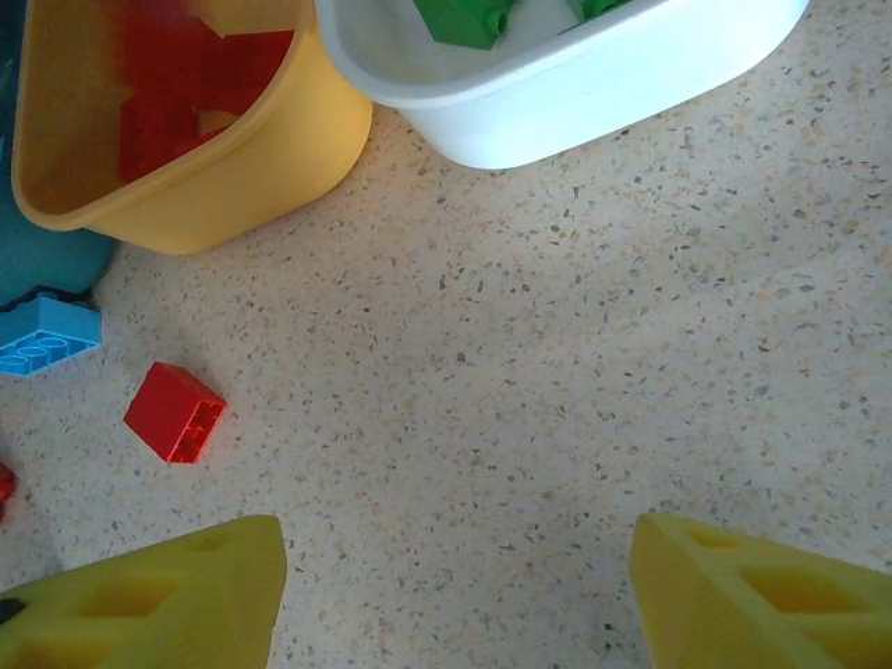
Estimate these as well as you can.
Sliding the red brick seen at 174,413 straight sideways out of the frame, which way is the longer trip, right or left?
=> right
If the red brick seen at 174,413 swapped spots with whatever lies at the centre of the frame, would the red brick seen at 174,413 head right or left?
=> right
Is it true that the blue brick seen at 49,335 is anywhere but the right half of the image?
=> yes
